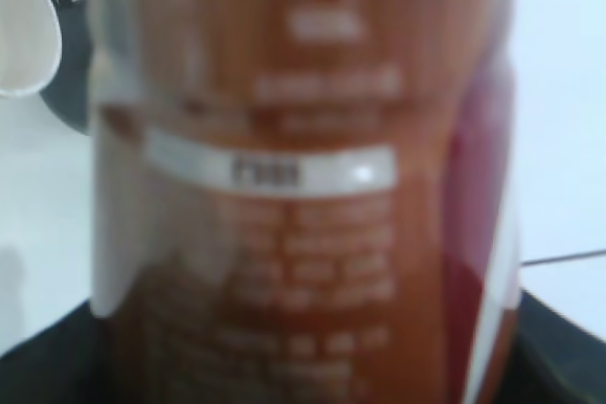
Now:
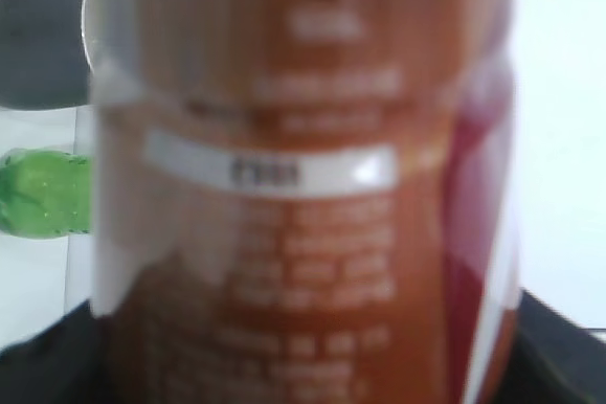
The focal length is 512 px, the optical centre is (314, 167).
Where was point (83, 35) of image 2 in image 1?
hidden
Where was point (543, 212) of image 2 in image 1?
out of view
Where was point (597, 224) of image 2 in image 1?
out of view
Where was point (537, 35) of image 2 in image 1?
out of view
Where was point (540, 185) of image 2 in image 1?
out of view
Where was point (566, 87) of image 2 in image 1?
out of view
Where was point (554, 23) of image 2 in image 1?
out of view
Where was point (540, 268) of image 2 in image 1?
out of view
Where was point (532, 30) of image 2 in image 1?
out of view
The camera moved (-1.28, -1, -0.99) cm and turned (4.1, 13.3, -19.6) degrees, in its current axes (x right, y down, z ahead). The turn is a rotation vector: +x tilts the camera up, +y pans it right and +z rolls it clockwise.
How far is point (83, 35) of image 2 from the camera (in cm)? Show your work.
Same point in image 1: hidden, so can't triangulate
Depth ≈ 32.4 cm
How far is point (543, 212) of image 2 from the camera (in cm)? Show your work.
Same point in image 1: out of view, so can't triangulate
Depth ≈ 48.1 cm
